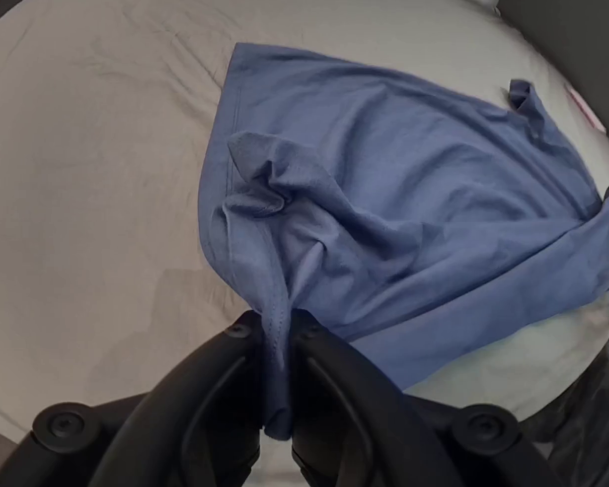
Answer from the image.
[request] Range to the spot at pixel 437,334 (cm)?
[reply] Roughly 18.8 cm.
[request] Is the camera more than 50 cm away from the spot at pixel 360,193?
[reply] No.
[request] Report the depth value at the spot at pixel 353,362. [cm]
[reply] 7.8 cm, roughly.
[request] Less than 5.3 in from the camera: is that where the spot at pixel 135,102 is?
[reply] No.
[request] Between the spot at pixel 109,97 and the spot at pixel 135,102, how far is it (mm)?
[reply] About 39 mm apart.
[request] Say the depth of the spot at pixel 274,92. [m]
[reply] Looks like 0.257 m.
